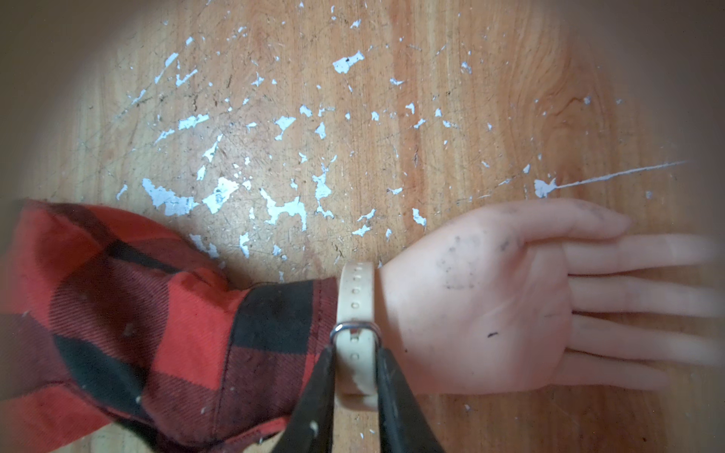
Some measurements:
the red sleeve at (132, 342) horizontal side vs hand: Left.
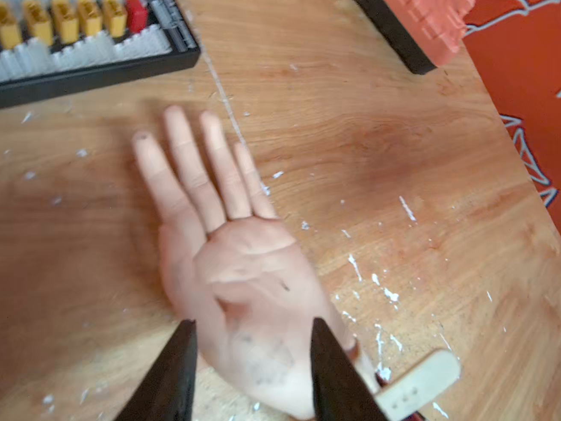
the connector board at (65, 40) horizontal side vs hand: Left.
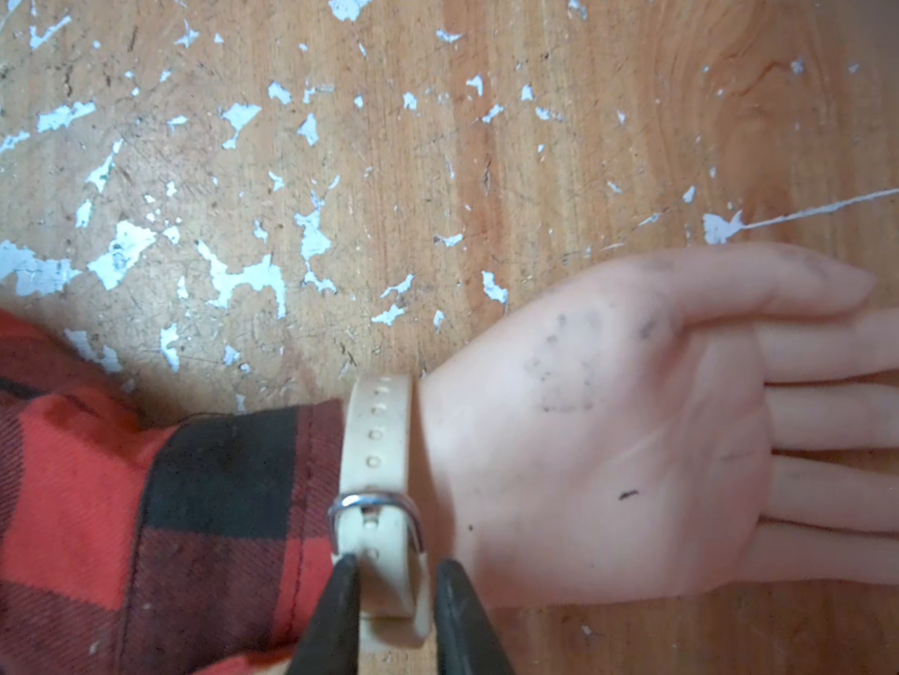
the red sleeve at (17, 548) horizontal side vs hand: Left.
